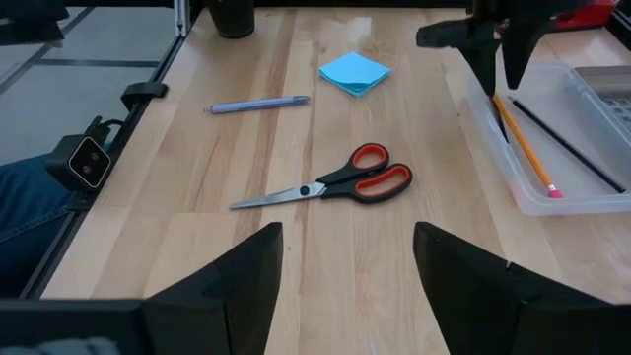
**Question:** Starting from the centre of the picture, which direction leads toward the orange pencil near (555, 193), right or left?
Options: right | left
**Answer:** right

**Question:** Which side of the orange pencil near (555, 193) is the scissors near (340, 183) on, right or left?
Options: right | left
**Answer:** left

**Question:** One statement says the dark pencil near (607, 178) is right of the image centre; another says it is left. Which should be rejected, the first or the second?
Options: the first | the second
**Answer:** the second

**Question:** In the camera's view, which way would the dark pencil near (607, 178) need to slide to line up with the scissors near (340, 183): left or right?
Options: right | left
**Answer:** left

